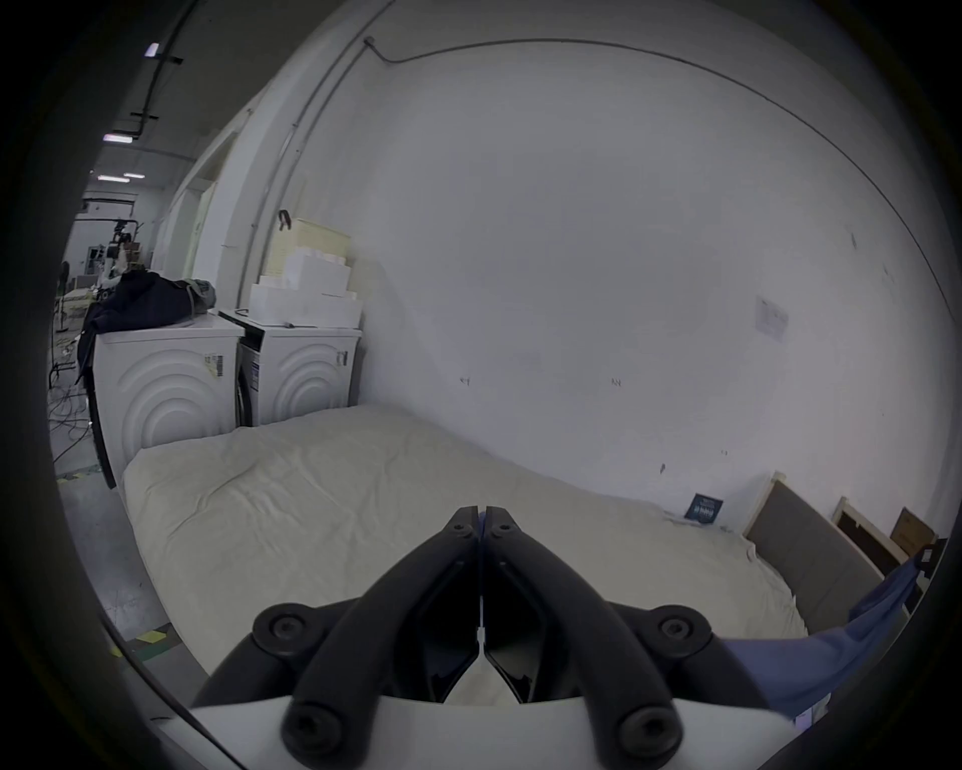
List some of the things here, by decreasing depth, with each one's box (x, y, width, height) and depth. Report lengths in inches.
1. white washing machine: [220, 311, 142, 115], 39.2 in
2. white box: [283, 247, 68, 50], 38.6 in
3. white box: [249, 284, 113, 44], 34.1 in

